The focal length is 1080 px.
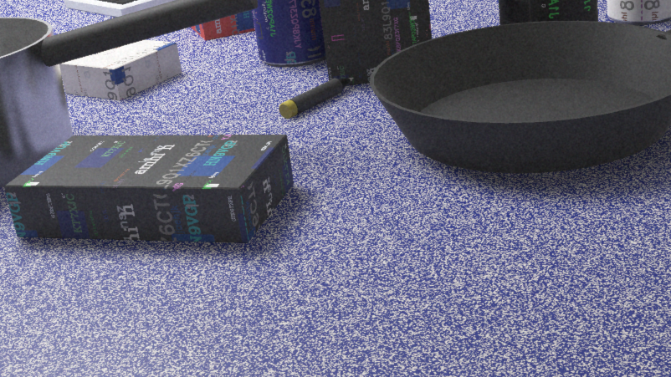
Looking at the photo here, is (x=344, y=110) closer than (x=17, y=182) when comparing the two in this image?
No

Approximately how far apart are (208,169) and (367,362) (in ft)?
0.691

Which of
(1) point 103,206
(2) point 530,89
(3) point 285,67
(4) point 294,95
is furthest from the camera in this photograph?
(3) point 285,67

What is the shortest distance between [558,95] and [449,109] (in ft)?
0.281

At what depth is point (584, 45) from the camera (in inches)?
34.36

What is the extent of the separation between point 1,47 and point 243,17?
30.0 cm

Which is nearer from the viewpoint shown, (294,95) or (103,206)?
(103,206)

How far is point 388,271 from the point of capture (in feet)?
2.008

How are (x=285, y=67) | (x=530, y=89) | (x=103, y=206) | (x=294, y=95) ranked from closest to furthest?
1. (x=103, y=206)
2. (x=530, y=89)
3. (x=294, y=95)
4. (x=285, y=67)

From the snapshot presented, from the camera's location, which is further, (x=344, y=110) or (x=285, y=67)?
(x=285, y=67)

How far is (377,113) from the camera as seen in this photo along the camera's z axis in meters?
0.863

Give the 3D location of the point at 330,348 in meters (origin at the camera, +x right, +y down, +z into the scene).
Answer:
(-0.002, 0.081, 0.543)

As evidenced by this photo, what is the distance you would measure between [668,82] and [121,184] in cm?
40.7

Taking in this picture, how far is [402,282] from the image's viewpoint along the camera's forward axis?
0.598 m

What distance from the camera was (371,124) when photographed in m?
0.842

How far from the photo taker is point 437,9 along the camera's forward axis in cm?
114.8

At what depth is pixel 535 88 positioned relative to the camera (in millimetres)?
863

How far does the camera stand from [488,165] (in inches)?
28.40

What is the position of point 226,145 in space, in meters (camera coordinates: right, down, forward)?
(-0.073, -0.029, 0.723)

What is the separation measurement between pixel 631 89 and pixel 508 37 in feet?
0.376

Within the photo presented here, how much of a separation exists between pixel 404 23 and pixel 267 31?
0.148 meters

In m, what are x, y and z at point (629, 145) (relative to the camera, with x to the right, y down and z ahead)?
(0.196, -0.029, 0.714)

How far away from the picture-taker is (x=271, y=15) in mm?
991
